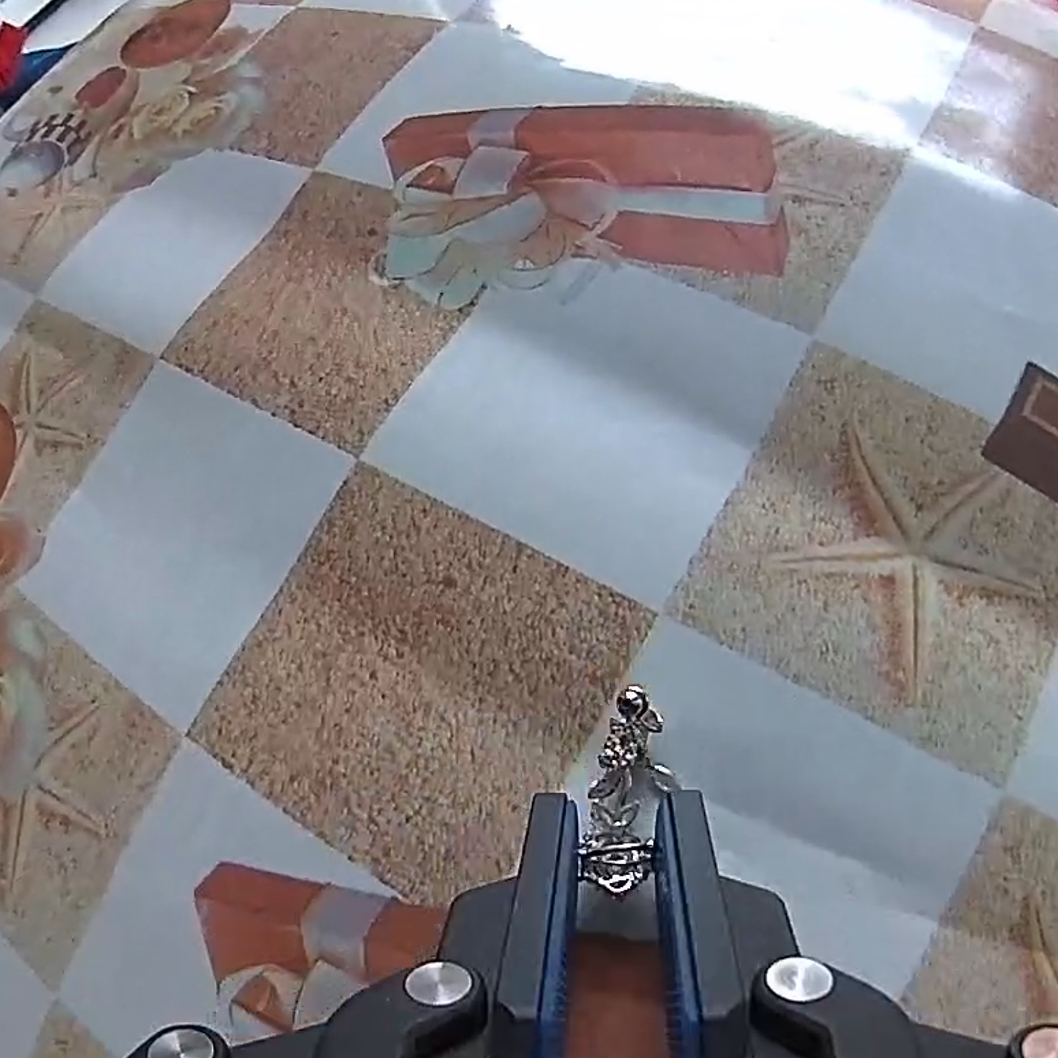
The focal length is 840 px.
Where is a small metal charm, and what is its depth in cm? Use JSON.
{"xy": [613, 852], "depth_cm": 13.0}
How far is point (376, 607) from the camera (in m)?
0.150
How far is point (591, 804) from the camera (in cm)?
13.5
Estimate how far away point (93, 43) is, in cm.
23.5
